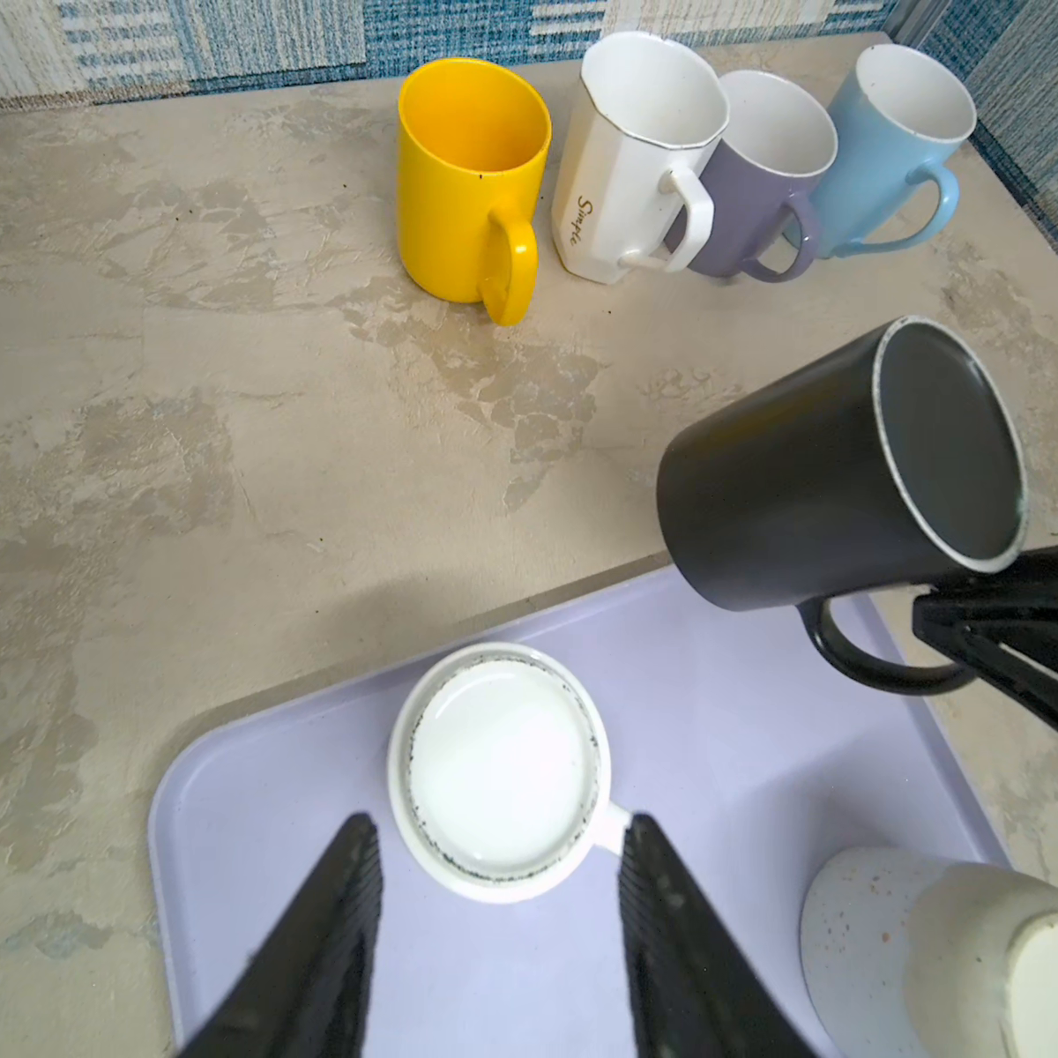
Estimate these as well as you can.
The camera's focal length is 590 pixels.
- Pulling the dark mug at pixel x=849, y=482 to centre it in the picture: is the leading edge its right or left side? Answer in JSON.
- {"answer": "left"}
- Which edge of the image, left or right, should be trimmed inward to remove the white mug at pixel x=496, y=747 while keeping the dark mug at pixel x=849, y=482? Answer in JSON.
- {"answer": "left"}
